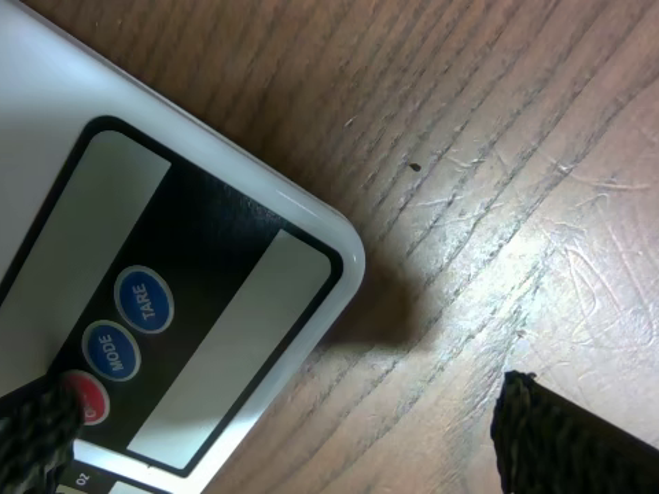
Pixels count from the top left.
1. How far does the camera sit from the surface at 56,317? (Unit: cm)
~8.2 centimeters
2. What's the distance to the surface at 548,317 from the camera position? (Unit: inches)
~4.9 inches
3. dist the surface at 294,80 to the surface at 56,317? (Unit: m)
~0.068 meters
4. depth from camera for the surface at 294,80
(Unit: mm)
~95 millimeters
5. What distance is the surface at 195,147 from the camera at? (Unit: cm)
~7.7 centimeters
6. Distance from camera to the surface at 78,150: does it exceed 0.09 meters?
Nope
